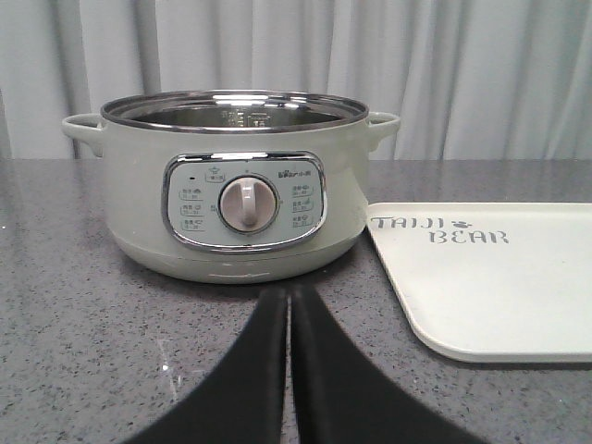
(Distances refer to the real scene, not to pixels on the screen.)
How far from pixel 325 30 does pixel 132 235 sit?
1.666ft

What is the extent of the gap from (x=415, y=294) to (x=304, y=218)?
107mm

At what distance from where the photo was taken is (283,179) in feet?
1.070

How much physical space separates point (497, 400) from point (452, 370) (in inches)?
1.18

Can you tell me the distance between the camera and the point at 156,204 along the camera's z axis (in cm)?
33.6

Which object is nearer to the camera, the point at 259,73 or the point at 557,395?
the point at 557,395

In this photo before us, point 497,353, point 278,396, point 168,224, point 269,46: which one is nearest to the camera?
point 278,396

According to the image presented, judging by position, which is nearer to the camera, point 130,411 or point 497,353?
point 130,411

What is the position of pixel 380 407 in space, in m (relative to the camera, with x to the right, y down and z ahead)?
(0.014, 0.030, 0.067)

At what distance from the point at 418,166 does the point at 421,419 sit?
73.3 centimetres

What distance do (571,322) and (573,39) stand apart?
0.601m

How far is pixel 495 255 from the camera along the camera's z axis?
43.2 centimetres

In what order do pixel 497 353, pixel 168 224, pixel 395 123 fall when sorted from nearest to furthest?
pixel 497 353
pixel 168 224
pixel 395 123

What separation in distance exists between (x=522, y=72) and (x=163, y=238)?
2.246 ft

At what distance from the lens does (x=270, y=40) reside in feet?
2.347

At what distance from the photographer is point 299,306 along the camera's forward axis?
103mm

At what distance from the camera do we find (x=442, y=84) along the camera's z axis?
0.769 m

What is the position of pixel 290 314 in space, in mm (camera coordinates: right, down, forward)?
(1, 25, 103)

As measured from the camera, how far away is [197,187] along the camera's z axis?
0.321 m

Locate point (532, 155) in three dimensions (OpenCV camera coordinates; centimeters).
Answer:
(43.4, -8.2, 81.4)

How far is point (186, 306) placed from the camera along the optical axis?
13.97 inches

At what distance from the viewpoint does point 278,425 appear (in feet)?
0.208

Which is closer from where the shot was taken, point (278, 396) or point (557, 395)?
point (278, 396)
